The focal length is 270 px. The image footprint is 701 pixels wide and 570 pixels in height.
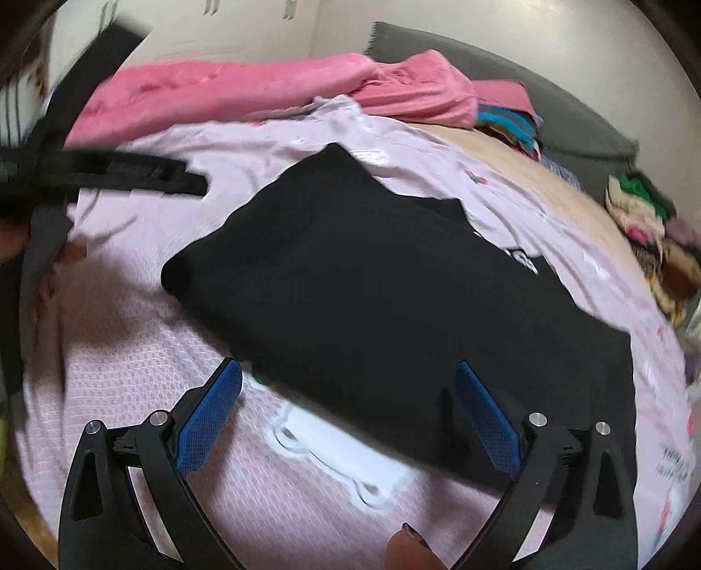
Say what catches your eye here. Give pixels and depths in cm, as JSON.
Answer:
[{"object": "black shirt", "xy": [373, 298], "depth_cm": 15.8}]

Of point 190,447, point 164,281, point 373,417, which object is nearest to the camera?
point 190,447

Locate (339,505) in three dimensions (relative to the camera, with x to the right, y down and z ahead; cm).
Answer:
(-0.4, 9.9, 9.3)

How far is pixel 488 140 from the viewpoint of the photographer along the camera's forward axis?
1046 mm

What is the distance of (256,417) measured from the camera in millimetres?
118

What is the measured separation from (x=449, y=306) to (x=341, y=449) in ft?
0.35

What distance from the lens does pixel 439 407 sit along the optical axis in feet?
0.40

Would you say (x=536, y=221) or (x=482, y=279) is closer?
(x=482, y=279)

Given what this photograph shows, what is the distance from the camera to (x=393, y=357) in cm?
13.8

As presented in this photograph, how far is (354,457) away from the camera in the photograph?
0.373 feet

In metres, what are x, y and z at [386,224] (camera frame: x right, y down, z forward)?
(0.030, -0.050, 0.204)

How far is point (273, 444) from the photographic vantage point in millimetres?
110

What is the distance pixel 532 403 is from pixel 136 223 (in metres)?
0.35

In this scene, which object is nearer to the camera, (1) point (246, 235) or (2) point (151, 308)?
(2) point (151, 308)

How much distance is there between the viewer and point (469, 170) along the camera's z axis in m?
0.47

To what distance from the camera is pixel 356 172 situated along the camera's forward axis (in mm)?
250

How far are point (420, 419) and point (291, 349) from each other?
76mm

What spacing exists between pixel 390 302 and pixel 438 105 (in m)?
1.03
